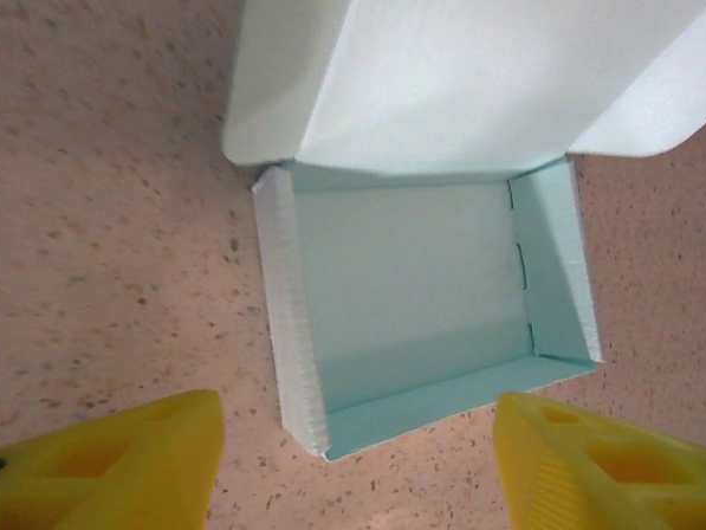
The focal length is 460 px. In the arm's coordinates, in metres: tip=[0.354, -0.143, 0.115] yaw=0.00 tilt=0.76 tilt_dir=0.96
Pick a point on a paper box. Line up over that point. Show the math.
Paper box: pixel (415, 98)
Where the gripper would land: (234, 360)
Gap right in the image ≈ 0.042 m
Gap up in the image ≈ 0.091 m
Image right, in the arm's axes = (cos(yaw), sin(yaw)) = (cos(0.00), sin(0.00)) = (1.000, 0.000)
Image up, in the arm's axes = (-sin(yaw), cos(yaw)) = (0.000, 1.000)
Move = gap right * image right + gap up * image up = 0.042 * (1.000, 0.000) + 0.091 * (0.000, 1.000) = (0.042, 0.091) m
New position = tip + move = (0.354, -0.143) + (0.042, 0.091) = (0.396, -0.052) m
Distance to move = sqrt(0.042^2 + 0.091^2) = 0.100 m
Already lined up (within 0.02 m)? 0.100 >= 0.02, so no
